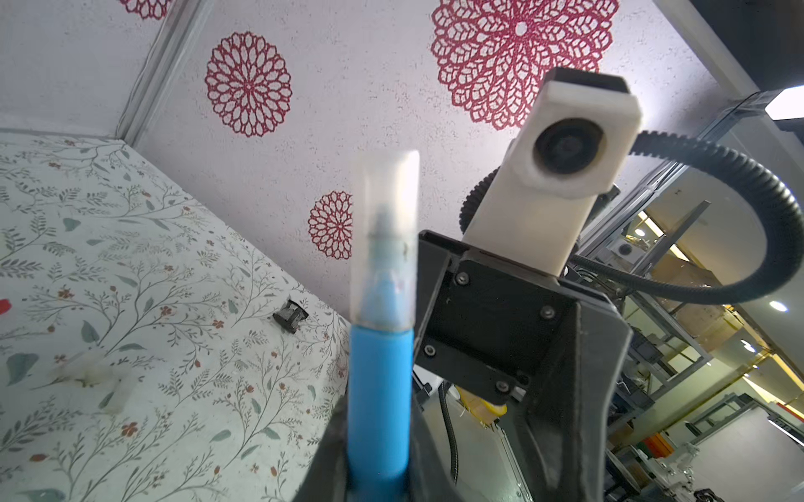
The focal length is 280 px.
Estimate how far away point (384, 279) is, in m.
0.06
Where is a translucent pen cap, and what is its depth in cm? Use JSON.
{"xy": [375, 249], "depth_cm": 6.1}
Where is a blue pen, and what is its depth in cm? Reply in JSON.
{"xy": [378, 443], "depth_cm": 6.5}
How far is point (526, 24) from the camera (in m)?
0.60
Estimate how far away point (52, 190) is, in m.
0.44
